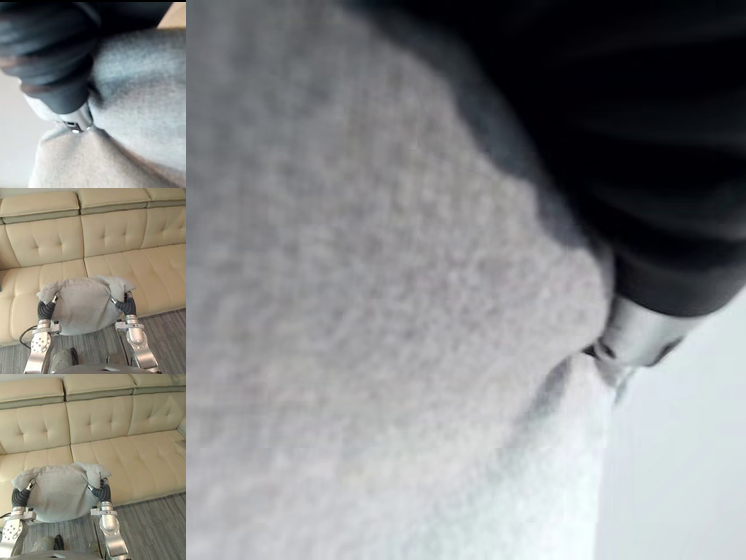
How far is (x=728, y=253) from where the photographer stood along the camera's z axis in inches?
2.29

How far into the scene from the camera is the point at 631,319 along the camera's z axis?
2.90 inches

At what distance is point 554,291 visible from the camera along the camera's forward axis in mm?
70

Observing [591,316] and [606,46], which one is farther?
[591,316]

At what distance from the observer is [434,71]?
0.055 m

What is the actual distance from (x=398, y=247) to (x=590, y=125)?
0.121 feet

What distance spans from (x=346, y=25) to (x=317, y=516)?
2.71 inches

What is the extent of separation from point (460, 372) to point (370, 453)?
0.020 m

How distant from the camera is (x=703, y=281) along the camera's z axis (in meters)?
0.063

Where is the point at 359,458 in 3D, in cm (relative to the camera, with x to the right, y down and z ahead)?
(-1.7, 2.9, 5.8)

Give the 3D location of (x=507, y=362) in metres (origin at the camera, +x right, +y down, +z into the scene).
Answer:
(0.009, 0.017, 0.071)

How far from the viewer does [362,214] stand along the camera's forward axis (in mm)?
55

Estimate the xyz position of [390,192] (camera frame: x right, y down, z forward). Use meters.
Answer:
(-0.011, -0.013, 0.056)

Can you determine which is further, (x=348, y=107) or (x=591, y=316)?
(x=591, y=316)

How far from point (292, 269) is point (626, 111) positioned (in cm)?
5.3

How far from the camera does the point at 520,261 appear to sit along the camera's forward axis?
67mm

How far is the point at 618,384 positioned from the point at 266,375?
0.093 m

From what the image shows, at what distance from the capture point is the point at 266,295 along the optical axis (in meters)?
0.051

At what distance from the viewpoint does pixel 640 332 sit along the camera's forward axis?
7.5 centimetres

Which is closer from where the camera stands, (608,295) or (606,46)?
(606,46)

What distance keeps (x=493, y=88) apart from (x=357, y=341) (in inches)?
1.85
